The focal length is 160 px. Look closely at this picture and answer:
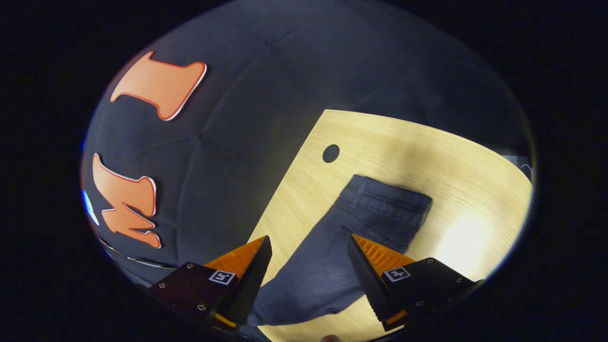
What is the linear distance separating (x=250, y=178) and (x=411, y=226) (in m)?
0.400

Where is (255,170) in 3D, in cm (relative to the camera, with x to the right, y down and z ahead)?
(-13.8, -1.5, 40.5)

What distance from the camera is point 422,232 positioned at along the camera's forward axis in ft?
0.555

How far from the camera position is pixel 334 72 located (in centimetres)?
35.1

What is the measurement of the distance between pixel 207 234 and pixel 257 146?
375 millimetres

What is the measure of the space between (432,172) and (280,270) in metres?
0.461

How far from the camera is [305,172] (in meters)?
0.436

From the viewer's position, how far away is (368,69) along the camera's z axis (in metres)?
0.353

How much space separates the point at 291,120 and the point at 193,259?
70.8 cm

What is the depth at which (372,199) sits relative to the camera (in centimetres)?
25.5

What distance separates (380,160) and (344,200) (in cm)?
11.9

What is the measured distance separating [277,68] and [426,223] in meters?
0.482

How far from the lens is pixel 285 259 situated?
14.32 inches

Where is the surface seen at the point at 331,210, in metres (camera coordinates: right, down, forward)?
(0.057, 0.086, 0.315)

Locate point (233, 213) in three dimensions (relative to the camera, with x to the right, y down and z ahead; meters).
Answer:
(-0.225, 0.137, 0.424)

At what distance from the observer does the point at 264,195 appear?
18.63 inches

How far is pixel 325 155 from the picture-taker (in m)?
0.402

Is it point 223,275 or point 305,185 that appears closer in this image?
point 223,275

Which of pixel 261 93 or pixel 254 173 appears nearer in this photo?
pixel 261 93

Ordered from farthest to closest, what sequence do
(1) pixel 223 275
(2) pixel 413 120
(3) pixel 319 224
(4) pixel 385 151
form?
(2) pixel 413 120 → (3) pixel 319 224 → (4) pixel 385 151 → (1) pixel 223 275

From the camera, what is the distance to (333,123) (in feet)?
1.392

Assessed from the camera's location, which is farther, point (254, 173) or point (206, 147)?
point (254, 173)

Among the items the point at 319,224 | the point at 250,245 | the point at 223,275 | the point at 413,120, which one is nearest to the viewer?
the point at 223,275
